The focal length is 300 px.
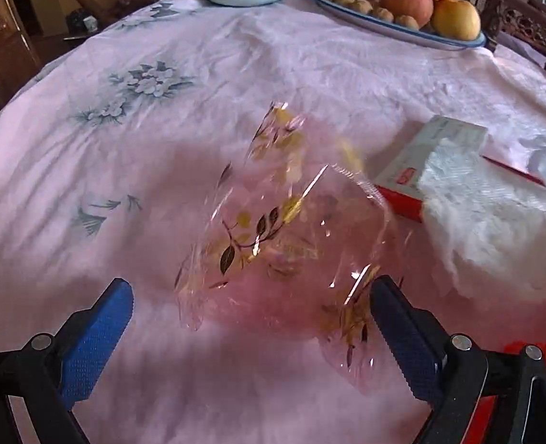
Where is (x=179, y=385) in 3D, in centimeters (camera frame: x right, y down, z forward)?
(-3.8, 7.0, 10.7)

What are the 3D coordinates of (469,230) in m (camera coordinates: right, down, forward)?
(0.089, 0.006, 0.112)

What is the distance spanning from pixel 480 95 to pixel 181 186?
0.302 meters

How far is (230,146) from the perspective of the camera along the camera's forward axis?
0.176 metres

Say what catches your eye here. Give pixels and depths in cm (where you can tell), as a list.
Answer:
- clear cellophane wrapper [280, 235]
- tissue pack [433, 159]: 14.4 cm
- pink tablecloth [164, 82]: 21.5 cm
- fruit plate [389, 25]: 27.5 cm

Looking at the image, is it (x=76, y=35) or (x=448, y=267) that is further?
(x=76, y=35)

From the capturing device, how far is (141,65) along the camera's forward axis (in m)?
0.234

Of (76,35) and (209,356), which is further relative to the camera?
(76,35)

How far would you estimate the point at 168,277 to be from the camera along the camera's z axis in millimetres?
132

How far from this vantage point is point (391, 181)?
0.142 m

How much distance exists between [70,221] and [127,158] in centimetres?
5.5

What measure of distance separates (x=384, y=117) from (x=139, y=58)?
0.784 ft

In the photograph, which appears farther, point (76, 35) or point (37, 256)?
point (76, 35)

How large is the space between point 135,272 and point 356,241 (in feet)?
0.337

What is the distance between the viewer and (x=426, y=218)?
0.391 feet

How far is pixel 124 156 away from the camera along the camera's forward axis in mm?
171

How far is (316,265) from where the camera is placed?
106 mm

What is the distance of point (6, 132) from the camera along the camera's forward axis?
0.537 feet
